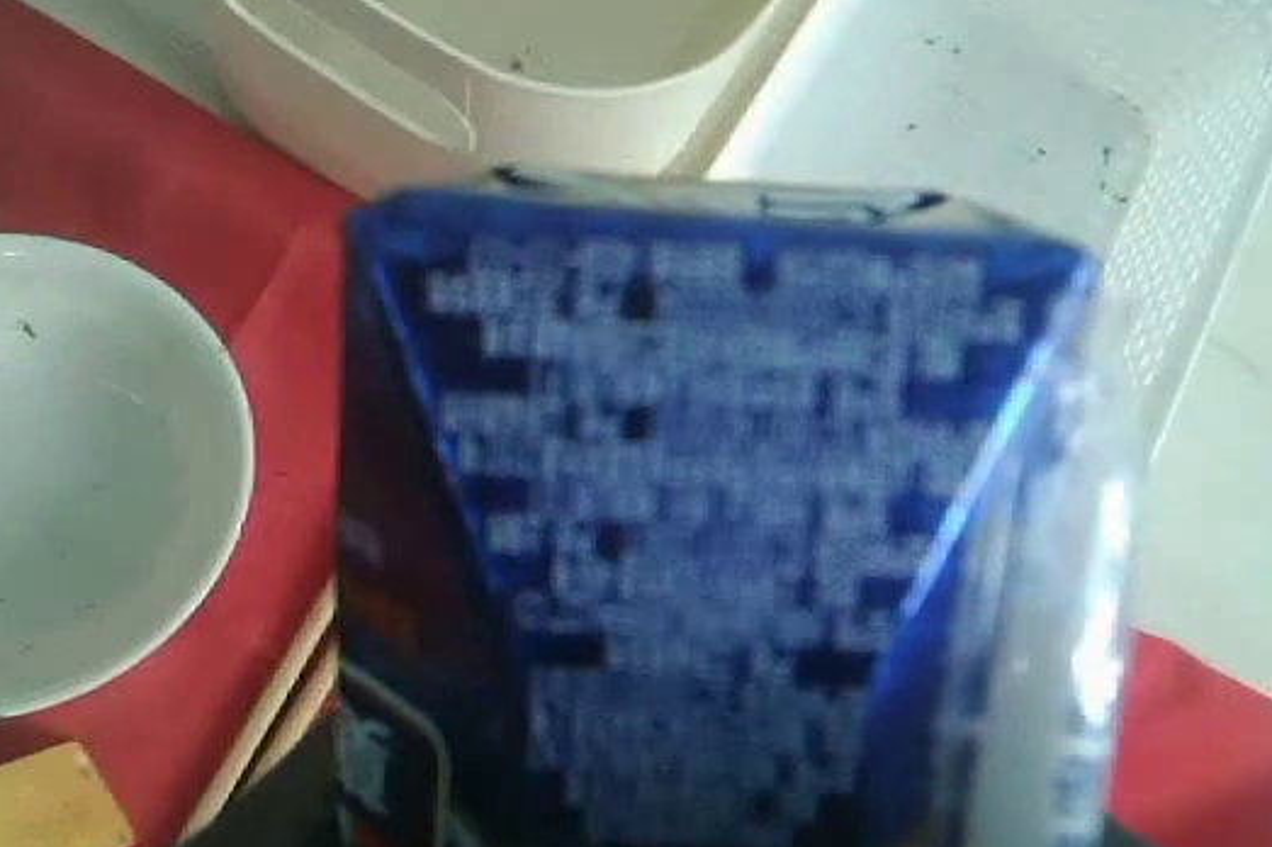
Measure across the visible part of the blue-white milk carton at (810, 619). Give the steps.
True span ≈ 4.8 cm
Endpoints: (341, 619), (1124, 619)
Span in pixels = 1124 - 341 = 783 px
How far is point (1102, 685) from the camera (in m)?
0.07
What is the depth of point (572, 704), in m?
0.07
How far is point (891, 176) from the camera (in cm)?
45.3
